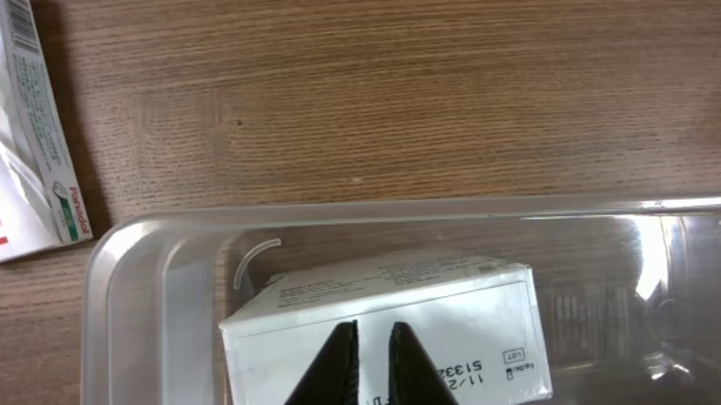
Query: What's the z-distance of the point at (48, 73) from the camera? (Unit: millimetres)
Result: Depth: 215 mm.
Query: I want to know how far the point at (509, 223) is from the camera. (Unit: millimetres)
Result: About 227 mm from the camera.
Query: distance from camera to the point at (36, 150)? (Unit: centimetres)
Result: Roughly 19.3 cm from the viewpoint.
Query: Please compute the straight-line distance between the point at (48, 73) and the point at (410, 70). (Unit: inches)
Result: About 6.9 in.
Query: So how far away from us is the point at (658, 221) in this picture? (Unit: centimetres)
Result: I'd estimate 23.2 cm.
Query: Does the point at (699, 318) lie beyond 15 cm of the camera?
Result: Yes
